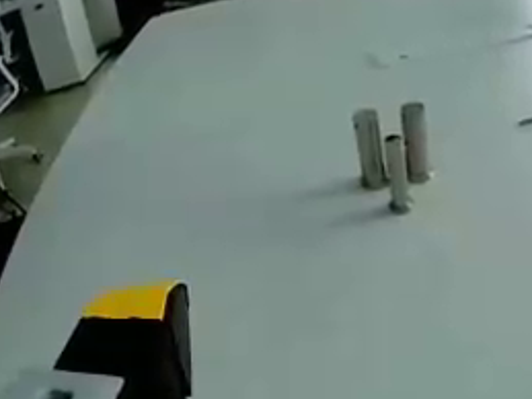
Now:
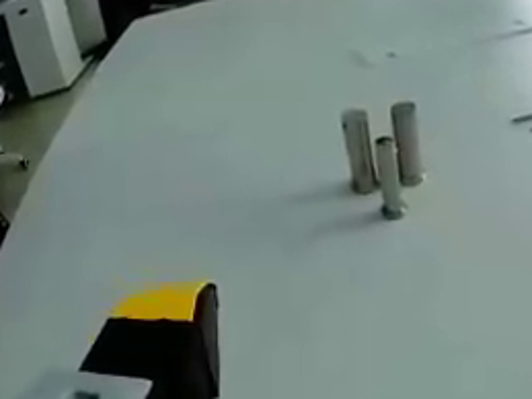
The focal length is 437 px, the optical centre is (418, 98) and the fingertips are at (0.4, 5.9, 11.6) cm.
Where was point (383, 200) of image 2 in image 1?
[390, 196]
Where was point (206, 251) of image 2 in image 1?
[216, 248]
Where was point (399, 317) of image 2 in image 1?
[405, 310]
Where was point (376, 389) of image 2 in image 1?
[381, 379]
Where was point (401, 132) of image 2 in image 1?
[410, 131]
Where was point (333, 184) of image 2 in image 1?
[343, 180]
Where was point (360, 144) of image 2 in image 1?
[370, 143]
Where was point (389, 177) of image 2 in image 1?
[397, 174]
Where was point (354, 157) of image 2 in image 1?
[364, 155]
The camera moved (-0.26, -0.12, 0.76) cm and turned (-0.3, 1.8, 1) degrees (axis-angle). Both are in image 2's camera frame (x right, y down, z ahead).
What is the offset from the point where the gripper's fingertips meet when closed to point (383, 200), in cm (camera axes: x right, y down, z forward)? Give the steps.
Same point in image 1: (390, 196)
Lens distortion: small
Without the rotation = (390, 196) rotated by (0.3, -1.8, -1) degrees = (378, 194)
Parallax in y = 194 - 200 = -6 px, too small to triangulate
Depth ≈ 30.9 cm
Right of the camera ≈ -2.6 cm
Down from the camera ≈ 7.4 cm
From the fingertips = (right, down, depth) - fingertips = (-2.6, 7.4, 30.9) - (0.4, 5.9, 11.6) = (-3.0, 1.5, 19.3) cm
Would the fingertips close on that exact spot? no
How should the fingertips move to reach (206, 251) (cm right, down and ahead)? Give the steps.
Same point in image 1: (216, 248)
Lens distortion: too large to triangulate
Depth ≈ 27.9 cm
Right of the camera ≈ -15.6 cm
Down from the camera ≈ 11.3 cm
From the fingertips = (right, down, depth) - fingertips = (-15.6, 11.3, 27.9) - (0.4, 5.9, 11.6) = (-16.0, 5.4, 16.3) cm
Would the fingertips close on that exact spot? no
